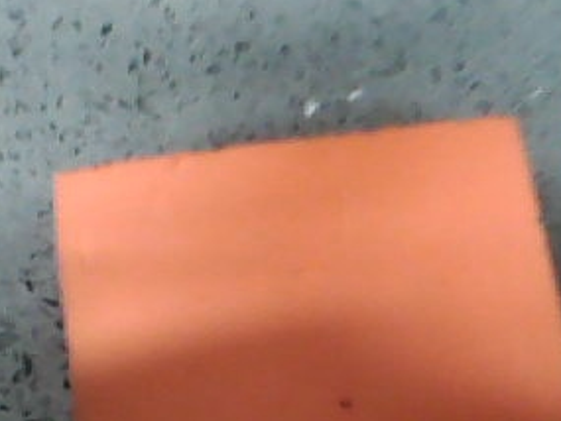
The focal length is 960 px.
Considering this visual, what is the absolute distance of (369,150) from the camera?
0.123 m

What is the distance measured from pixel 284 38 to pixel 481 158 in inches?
2.95

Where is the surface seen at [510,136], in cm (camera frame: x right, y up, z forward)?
(3.0, 1.0, 12.5)

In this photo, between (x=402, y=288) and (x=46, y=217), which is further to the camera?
(x=46, y=217)

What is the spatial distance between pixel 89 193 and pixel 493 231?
0.164ft

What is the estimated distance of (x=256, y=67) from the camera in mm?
187

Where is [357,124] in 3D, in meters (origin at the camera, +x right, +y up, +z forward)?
(0.015, 0.016, 0.186)

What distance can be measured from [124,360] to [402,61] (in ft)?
0.320

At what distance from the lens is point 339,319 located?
0.117m

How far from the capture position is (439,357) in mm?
117

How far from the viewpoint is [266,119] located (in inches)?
7.28

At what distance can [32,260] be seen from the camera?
177mm

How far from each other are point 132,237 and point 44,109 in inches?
2.89

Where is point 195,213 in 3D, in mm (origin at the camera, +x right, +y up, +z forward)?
(-10, 0, 119)

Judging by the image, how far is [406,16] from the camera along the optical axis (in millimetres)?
192

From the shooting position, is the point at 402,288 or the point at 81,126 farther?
the point at 81,126

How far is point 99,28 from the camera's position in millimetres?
187

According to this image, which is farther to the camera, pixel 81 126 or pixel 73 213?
pixel 81 126

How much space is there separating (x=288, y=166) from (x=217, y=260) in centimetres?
1.5

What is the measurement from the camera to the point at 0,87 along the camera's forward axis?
0.183 metres
